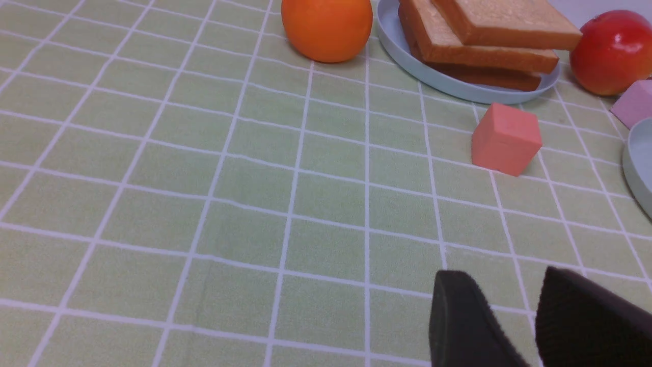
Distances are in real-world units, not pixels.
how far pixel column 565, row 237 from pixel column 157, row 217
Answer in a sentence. A string stretched from pixel column 565, row 237 to pixel column 157, row 217 would measure 0.262m.
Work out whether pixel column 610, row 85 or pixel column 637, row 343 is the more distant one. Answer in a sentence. Depth comparison of pixel column 610, row 85 and pixel column 637, row 343: the farther is pixel column 610, row 85.
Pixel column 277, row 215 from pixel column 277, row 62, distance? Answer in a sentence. The direct distance between pixel column 277, row 215 and pixel column 277, row 62 works out to 0.160m.
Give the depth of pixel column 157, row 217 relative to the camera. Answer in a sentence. From the lens, pixel column 157, row 217 is about 0.251m away.
